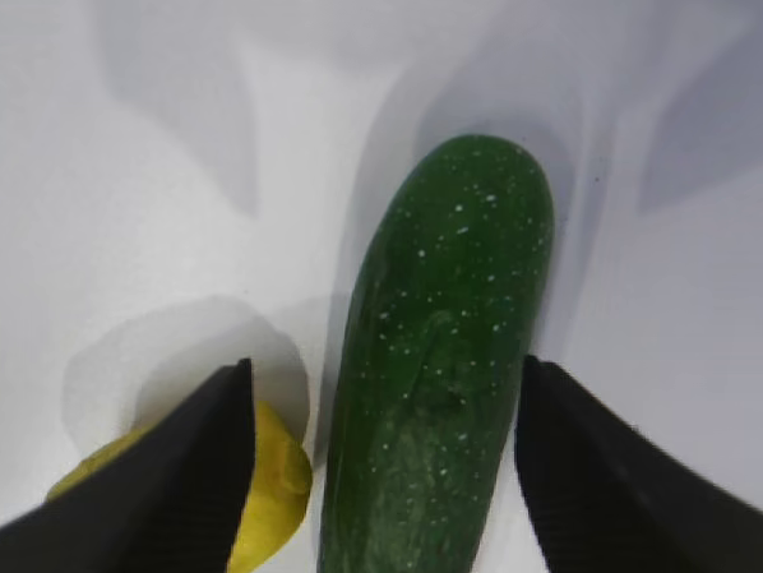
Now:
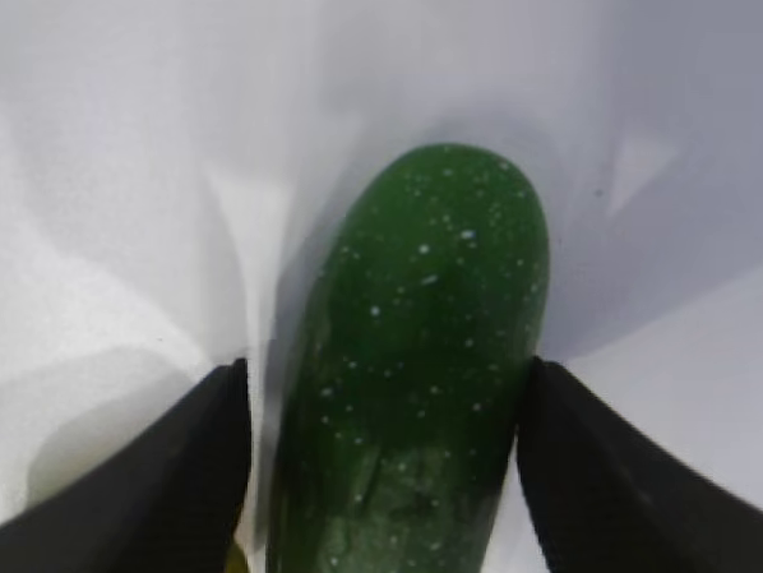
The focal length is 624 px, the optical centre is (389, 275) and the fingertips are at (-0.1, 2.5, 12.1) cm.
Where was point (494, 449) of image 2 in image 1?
[508, 363]
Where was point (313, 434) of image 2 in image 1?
[372, 348]
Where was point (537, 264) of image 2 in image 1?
[543, 224]
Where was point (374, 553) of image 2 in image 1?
[416, 439]
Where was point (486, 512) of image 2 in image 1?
[503, 417]
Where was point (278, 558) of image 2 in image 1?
[340, 451]
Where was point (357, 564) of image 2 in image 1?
[403, 448]
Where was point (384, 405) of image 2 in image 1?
[427, 323]
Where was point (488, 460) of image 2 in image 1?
[503, 371]
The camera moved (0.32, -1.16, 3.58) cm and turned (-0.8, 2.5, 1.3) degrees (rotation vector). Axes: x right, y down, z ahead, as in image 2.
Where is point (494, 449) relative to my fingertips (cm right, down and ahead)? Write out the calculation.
Same point in image 1: (508, 363)
Lens distortion: small
Corrected for the turn = (508, 363) rotated by (0.8, -2.5, -1.3) degrees = (482, 351)
Parallax in y = 351 - 449 = -98 px
Pixels from centre = 351 - 275 = 76 px
Depth = (focal length · move down - pixels from centre · move ahead) / parallax = (624 · (-1.16) - 76 · 3.58) / (-98) = (-723.84 - 272.08) / (-98) = -995.92 / (-98) = 10.2 cm
Right of the camera = (x - centre x) · depth / focal length = (494 - 389) · 10.2 / 624 = 1.7 cm
Down from the camera = (y - centre y) · depth / focal length = (449 - 275) · 10.2 / 624 = 2.8 cm
From the fingertips = (right, down, depth) - fingertips = (1.7, 2.8, 10.2) - (-0.1, 2.5, 12.1) = (1.8, 0.3, -1.9) cm
Between the fingers? yes
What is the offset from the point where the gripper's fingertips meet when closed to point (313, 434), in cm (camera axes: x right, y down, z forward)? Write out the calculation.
Same point in image 1: (372, 348)
Lens distortion: small
Corrected for the turn = (372, 348) rotated by (0.8, -2.5, -1.3) degrees = (346, 340)
Parallax in y = 340 - 434 = -94 px
Pixels from centre = 340 - 275 = 65 px
Depth = (focal length · move down - pixels from centre · move ahead) / parallax = (624 · (-1.16) - 65 · 3.58) / (-94) = (-723.84 - 232.7) / (-94) = -956.54 / (-94) = 10.2 cm
Right of the camera = (x - centre x) · depth / focal length = (313 - 389) · 10.2 / 624 = -1.2 cm
Down from the camera = (y - centre y) · depth / focal length = (434 - 275) · 10.2 / 624 = 2.6 cm
From the fingertips = (right, down, depth) - fingertips = (-1.2, 2.6, 10.2) - (-0.1, 2.5, 12.1) = (-1.1, 0.1, -1.9) cm
Between the fingers? yes
